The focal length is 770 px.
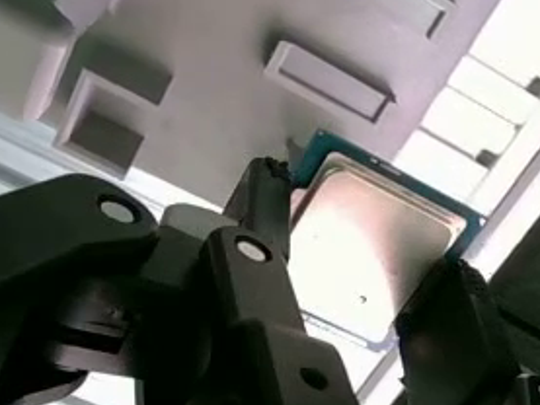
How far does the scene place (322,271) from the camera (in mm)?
157

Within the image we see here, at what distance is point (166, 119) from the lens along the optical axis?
1.194 ft

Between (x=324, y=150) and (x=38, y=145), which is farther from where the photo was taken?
(x=38, y=145)

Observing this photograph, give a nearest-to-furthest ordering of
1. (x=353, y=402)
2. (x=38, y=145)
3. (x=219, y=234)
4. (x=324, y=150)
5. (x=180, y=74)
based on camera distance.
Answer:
1. (x=353, y=402)
2. (x=219, y=234)
3. (x=324, y=150)
4. (x=180, y=74)
5. (x=38, y=145)

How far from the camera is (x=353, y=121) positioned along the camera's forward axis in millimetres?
359

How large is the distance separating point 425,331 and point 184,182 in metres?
0.242

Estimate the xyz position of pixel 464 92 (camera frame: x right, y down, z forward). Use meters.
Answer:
(0.090, -0.050, 0.361)

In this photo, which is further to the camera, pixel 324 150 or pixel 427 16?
pixel 427 16

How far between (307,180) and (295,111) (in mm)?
209

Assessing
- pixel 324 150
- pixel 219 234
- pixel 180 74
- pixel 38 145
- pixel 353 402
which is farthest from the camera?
pixel 38 145

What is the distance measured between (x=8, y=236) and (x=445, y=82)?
11.24 inches

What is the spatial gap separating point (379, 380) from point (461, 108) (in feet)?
0.534

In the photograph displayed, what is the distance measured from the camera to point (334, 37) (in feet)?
1.129

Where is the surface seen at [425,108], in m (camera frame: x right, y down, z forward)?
(0.071, -0.042, 0.357)

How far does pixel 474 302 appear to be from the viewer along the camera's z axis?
0.462ft

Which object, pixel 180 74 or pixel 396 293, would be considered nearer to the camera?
pixel 396 293

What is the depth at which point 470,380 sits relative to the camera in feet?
0.413

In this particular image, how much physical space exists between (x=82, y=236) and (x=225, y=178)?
0.277 meters

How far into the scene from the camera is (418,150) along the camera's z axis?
37.4 centimetres

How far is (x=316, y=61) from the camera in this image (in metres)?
0.341

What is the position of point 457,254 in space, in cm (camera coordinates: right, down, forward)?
(3.8, 1.1, 15.6)

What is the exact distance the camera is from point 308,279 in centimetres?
15.7

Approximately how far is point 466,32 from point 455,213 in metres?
0.207
